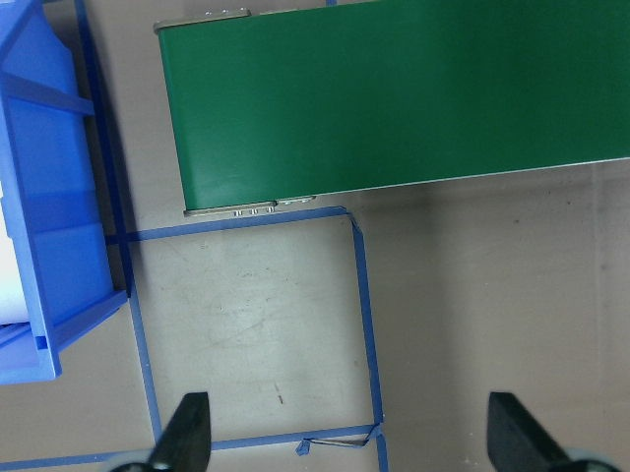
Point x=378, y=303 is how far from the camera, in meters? approx. 0.474 m
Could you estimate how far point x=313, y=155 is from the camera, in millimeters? approx. 385 mm
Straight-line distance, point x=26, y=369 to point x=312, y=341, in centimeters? approx. 25.5 cm
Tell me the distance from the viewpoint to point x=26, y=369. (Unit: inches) approx. 13.4 in
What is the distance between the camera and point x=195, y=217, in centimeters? approx. 46.4 cm
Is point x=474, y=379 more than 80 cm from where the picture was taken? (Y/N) N
